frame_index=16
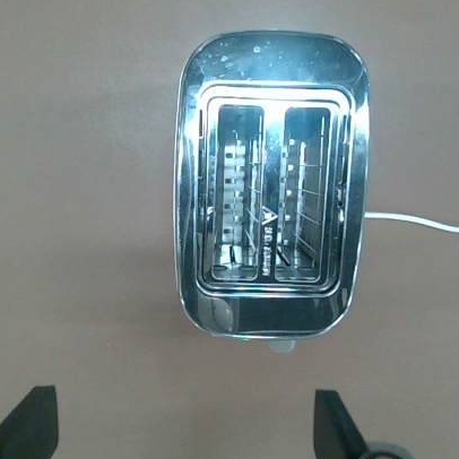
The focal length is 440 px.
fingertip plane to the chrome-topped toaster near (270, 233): 7.9 inches
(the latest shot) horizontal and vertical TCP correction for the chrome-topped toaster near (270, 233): 2.2 inches right / 1.7 inches up
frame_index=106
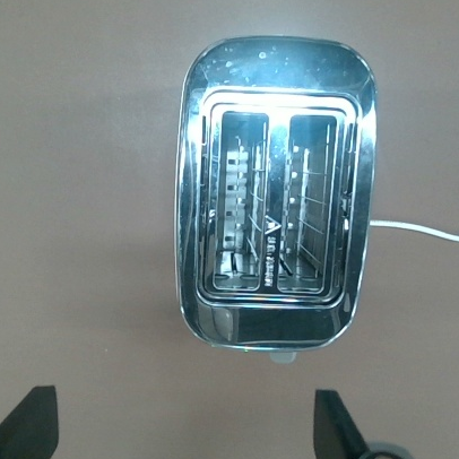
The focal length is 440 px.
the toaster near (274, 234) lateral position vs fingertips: 2.2 inches right
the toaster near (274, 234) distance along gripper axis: 7.5 inches
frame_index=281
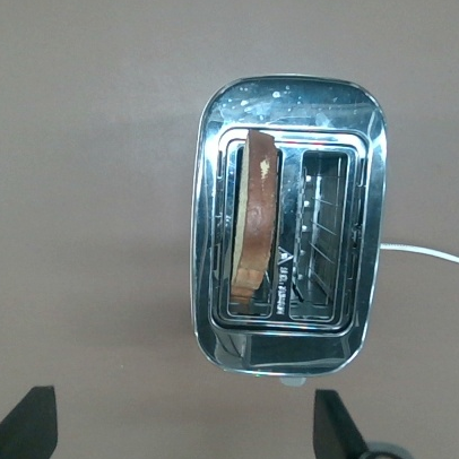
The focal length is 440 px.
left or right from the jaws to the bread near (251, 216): Right
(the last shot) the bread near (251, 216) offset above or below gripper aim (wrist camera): 2.4 inches up
